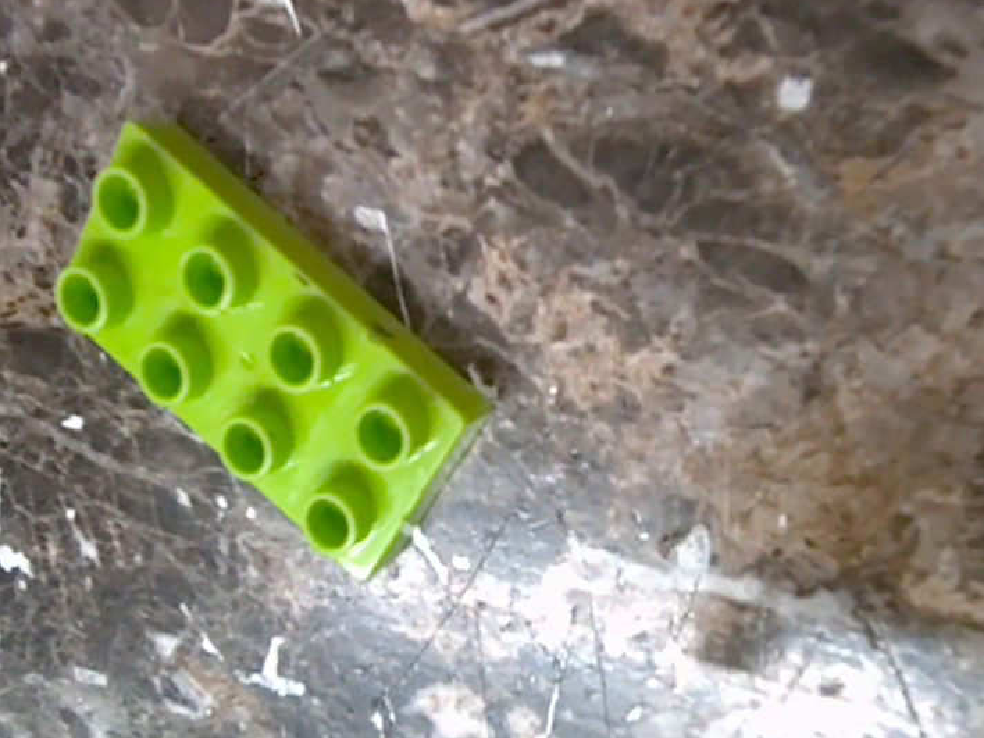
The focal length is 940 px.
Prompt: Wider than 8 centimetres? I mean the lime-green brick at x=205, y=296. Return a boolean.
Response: False

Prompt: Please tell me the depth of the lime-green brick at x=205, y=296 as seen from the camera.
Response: Around 13.3 centimetres.

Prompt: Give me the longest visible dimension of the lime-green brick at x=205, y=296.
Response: Around 6.2 centimetres.

